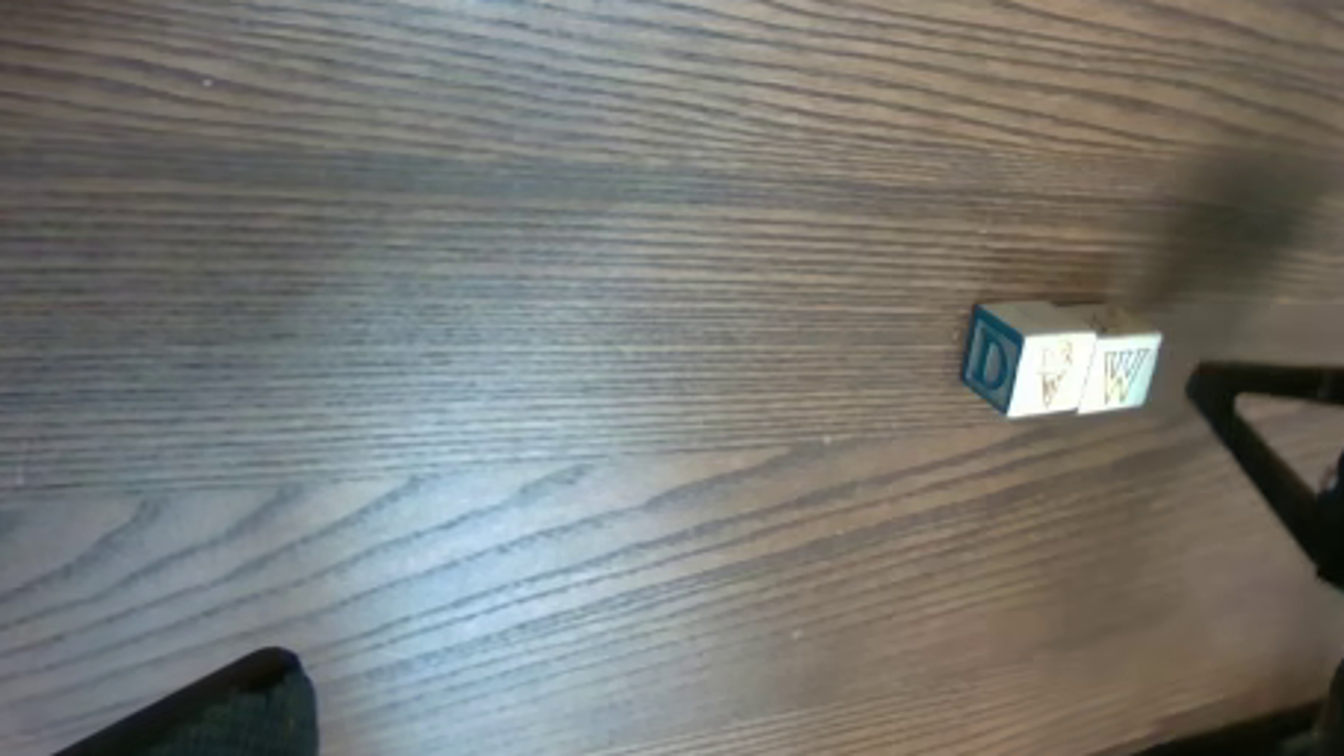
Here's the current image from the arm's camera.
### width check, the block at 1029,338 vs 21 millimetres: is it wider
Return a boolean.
true

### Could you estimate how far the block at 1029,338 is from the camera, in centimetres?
around 31 centimetres

